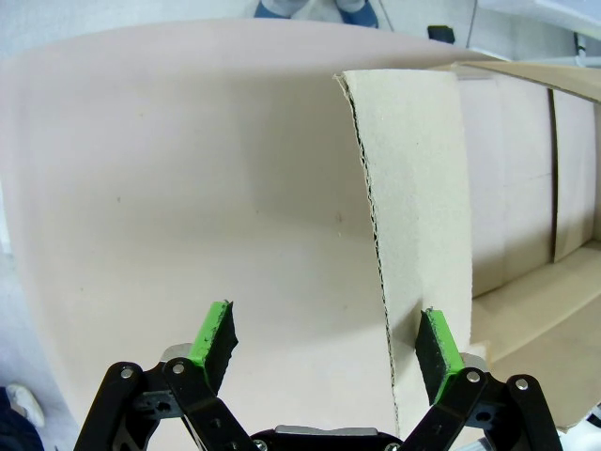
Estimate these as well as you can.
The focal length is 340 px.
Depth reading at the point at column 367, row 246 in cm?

31.8 cm

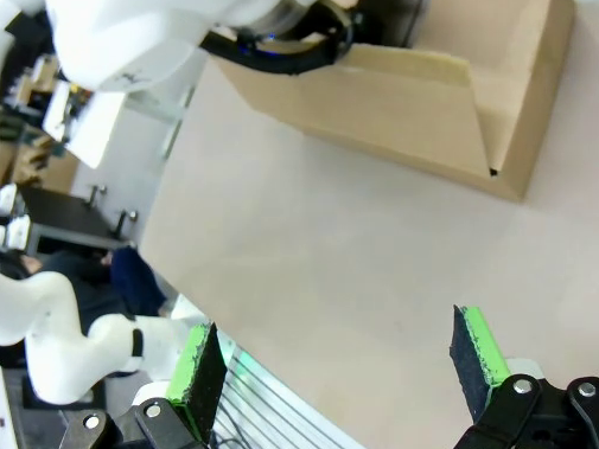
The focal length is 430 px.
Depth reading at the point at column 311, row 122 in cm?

50.5 cm

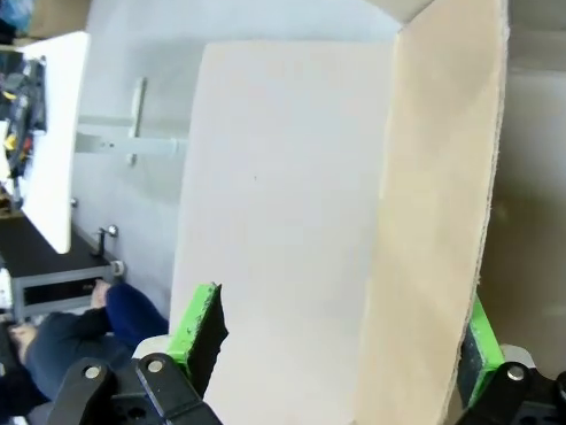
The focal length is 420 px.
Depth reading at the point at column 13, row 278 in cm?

192.5 cm

